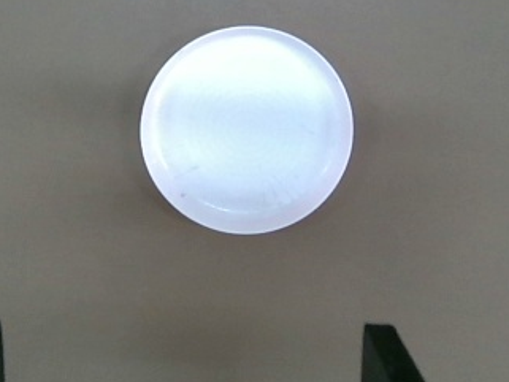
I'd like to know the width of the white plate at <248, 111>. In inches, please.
My estimate is 7.2 in.

